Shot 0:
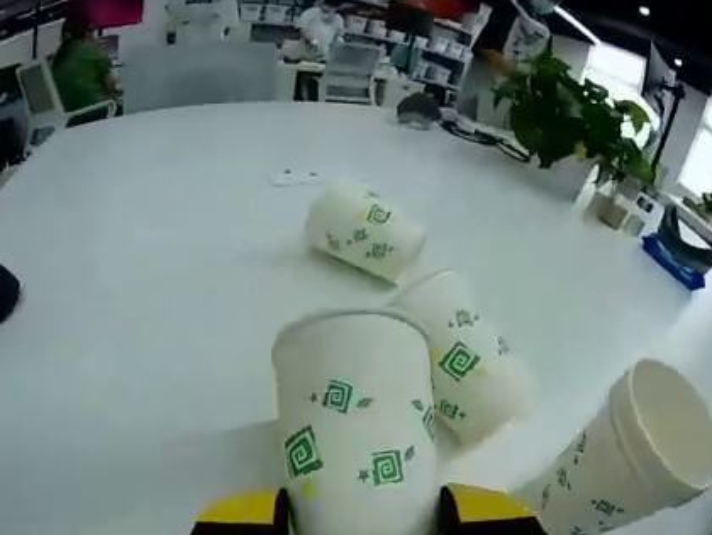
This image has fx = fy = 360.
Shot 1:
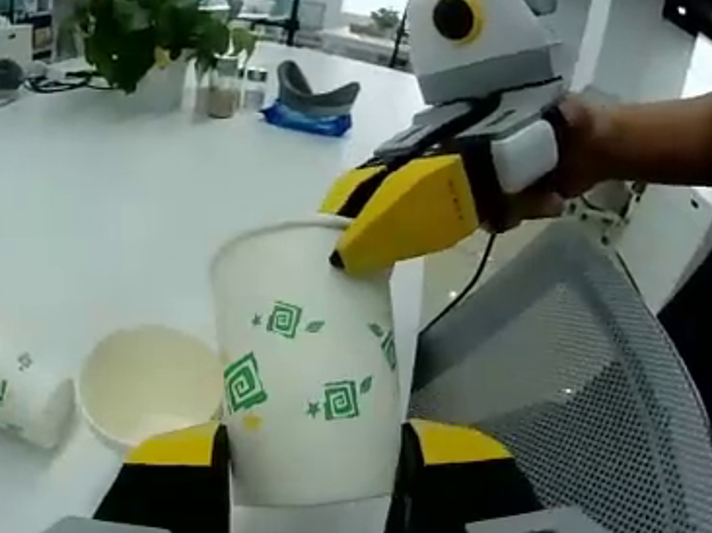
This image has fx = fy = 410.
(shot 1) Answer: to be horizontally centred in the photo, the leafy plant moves right.
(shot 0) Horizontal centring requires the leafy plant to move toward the left.
